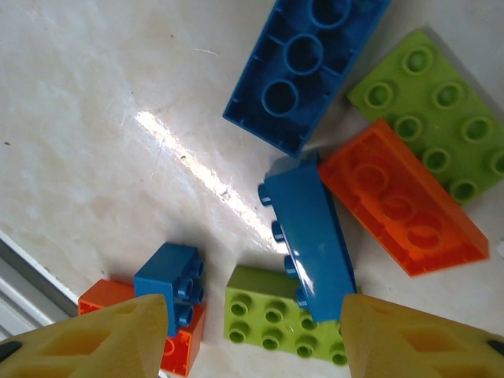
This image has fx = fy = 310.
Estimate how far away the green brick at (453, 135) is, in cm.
11.5
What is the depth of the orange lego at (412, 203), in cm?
12.1
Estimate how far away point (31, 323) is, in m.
0.207
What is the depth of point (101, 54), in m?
0.139
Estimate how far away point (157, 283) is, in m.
0.135
